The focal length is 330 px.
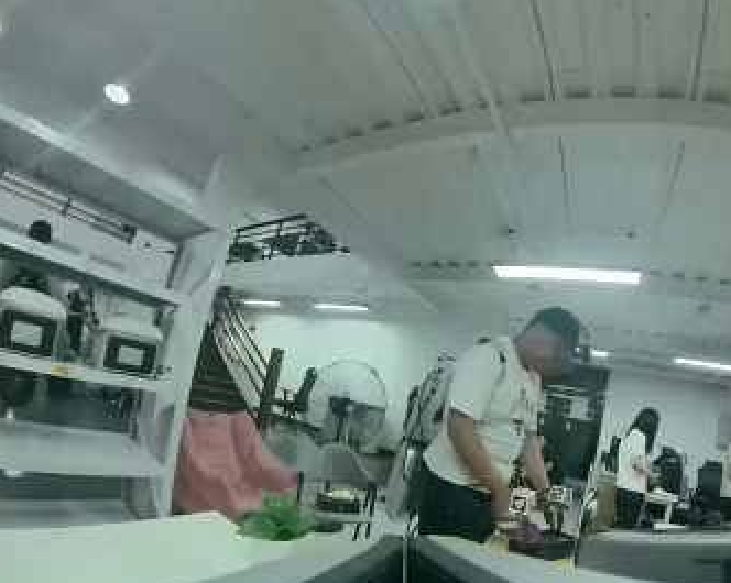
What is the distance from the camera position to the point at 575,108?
1.537 m

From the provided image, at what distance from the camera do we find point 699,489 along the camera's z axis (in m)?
3.204

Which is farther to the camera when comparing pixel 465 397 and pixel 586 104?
pixel 586 104

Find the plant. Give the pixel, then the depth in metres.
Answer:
(278, 520), 0.573 metres

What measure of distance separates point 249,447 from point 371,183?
7.670ft

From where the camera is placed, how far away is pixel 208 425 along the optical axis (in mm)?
1996

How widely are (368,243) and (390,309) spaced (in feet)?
6.239

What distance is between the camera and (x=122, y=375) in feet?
4.289

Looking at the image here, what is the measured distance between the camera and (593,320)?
4222 mm

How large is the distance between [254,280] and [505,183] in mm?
4831

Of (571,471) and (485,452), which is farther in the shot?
(571,471)

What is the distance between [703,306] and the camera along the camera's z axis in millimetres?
2741

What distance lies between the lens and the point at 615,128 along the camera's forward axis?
1.419 metres

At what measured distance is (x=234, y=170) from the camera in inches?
95.91

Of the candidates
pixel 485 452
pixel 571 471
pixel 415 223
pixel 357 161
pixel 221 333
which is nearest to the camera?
pixel 485 452

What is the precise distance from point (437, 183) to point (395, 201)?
511 millimetres

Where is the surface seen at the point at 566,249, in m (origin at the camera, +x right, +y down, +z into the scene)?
(1.902, -0.476, 2.909)

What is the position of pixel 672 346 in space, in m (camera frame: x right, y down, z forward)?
(4.541, 0.573, 3.725)
